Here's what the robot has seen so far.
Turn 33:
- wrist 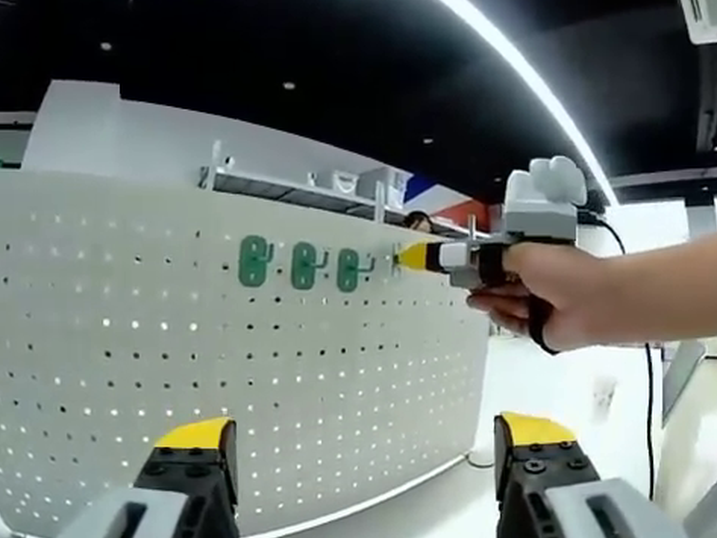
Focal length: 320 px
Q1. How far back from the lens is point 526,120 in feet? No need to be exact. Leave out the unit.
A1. 9

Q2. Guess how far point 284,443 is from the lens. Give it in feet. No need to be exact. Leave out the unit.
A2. 1

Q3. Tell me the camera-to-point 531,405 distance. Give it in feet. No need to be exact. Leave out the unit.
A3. 2

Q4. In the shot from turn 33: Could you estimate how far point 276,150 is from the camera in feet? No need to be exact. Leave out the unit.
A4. 9

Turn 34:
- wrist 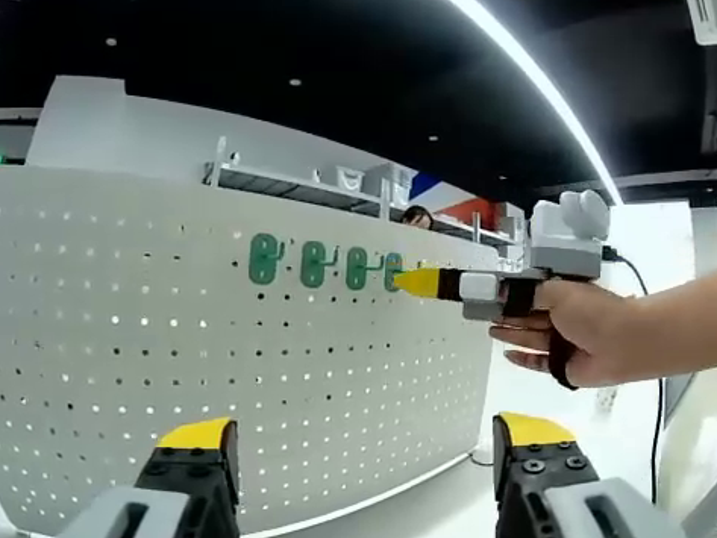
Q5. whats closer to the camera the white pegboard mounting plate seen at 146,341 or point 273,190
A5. white pegboard mounting plate seen at 146,341

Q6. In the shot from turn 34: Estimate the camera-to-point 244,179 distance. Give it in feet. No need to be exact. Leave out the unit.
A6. 8

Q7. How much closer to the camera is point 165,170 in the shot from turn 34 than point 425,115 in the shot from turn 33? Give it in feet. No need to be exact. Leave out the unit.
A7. 2

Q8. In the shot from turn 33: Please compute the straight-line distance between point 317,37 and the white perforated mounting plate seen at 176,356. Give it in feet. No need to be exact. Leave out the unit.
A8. 8

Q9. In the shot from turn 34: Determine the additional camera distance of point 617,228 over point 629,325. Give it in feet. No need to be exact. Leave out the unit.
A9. 13

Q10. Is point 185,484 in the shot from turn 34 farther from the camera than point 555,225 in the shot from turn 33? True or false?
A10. False

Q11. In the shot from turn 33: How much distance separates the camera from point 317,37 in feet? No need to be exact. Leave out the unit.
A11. 6

